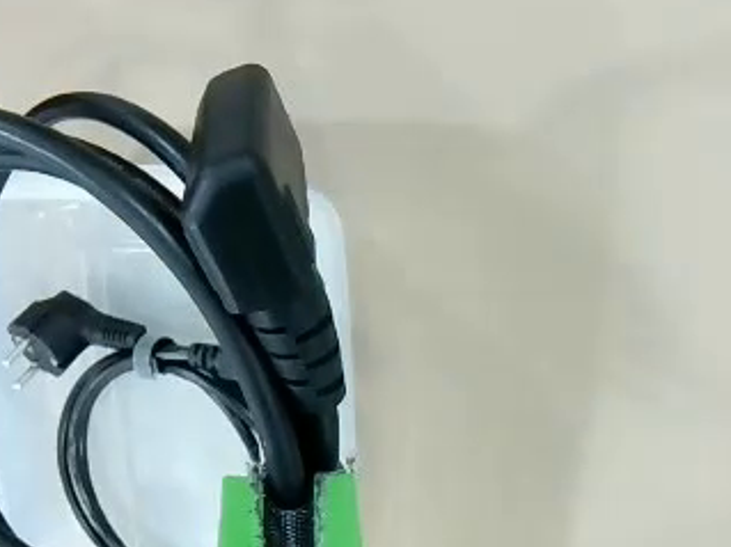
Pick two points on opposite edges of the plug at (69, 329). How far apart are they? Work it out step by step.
True span ≈ 3.2 cm
Opposite edges: (56, 295), (79, 355)
Apparent span = √((79 - 56)² + (355 - 295)²) = 64 px
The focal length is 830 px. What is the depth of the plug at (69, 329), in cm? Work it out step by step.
Depth = focal length × true span / apparent span = 830 × 3.2 / 64 = 41.5 cm
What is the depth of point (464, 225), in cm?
33.8
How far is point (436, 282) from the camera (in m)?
0.353
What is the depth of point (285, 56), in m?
0.342
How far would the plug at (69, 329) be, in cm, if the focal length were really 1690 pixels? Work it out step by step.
Depth = focal length × true span / apparent span = 1690 × 3.2 / 64 = 84.5 cm
